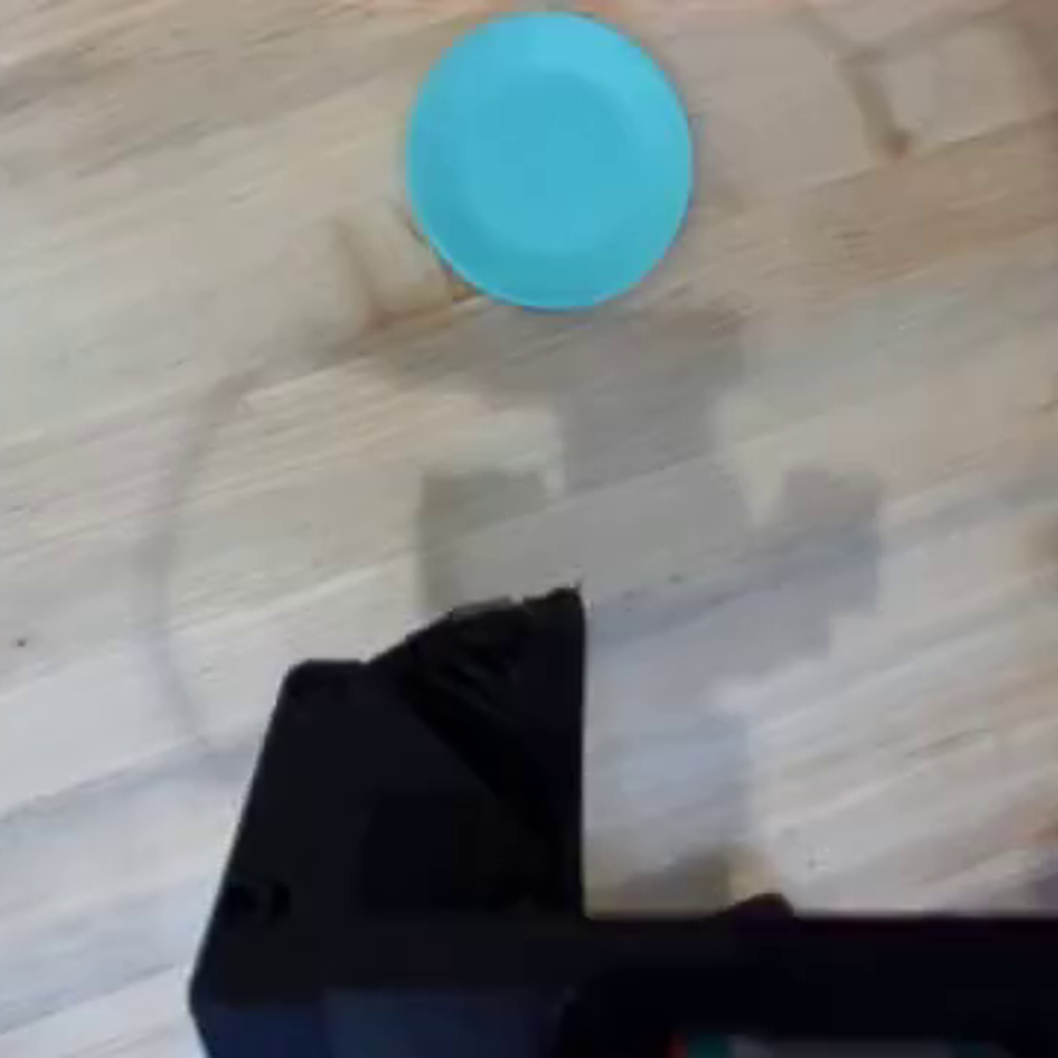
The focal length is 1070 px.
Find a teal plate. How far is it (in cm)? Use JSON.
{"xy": [548, 157], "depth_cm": 43.3}
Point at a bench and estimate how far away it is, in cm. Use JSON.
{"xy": [4, 442], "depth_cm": 43.0}
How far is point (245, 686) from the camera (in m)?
0.449
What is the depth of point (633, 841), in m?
0.473
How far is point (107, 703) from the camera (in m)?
0.445
